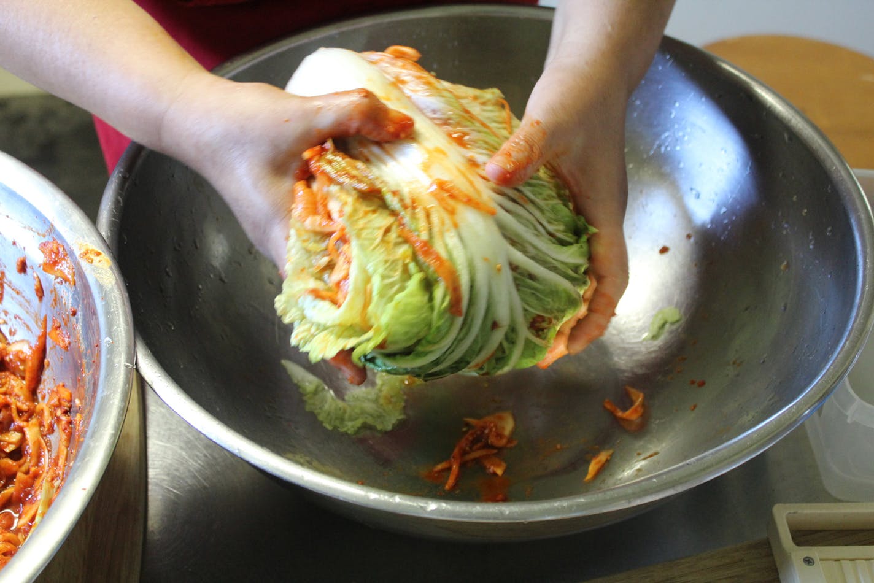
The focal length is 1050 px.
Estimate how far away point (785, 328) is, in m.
0.699
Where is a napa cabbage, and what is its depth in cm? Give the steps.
Location: (428, 234)
Endpoints: (312, 53), (511, 368)
Size in pixels = sqrt((511 - 312)**2 + (368 - 53)**2) = 373 px
Actual size ~ 22.0 cm
Depth = focal length * actual size / size in pixels = 1050 * 22.0 / 373 = 61.9 cm
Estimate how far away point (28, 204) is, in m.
0.620
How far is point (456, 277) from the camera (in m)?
0.607
